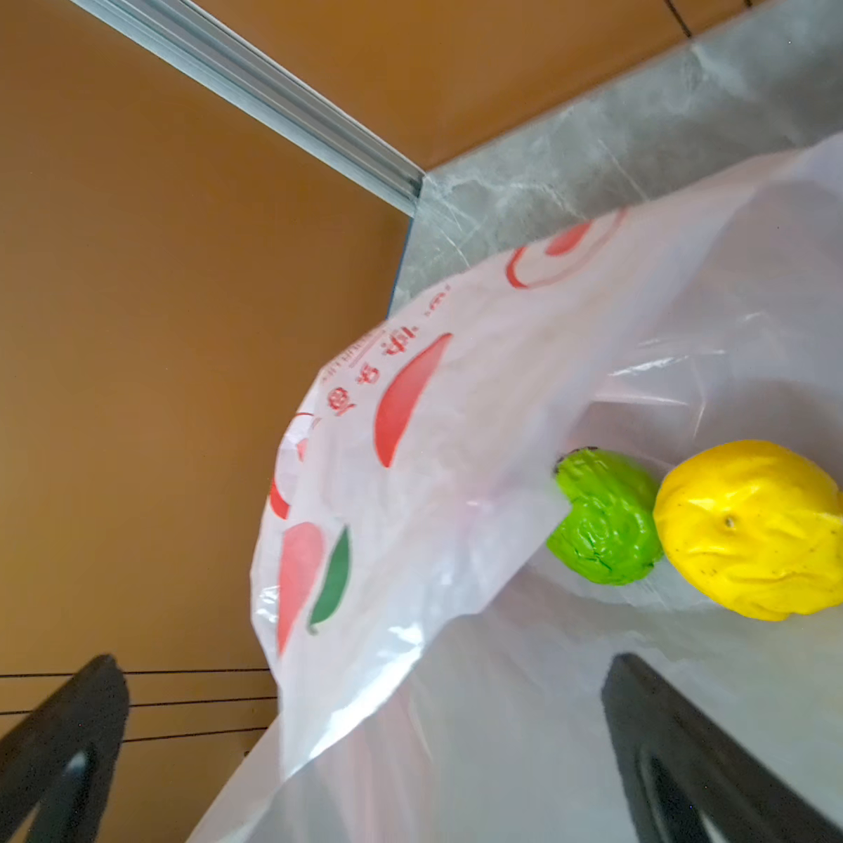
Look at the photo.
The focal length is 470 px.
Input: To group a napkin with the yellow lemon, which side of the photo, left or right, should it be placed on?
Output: right
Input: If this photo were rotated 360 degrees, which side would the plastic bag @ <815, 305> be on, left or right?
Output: right
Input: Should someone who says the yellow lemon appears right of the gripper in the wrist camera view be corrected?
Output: no
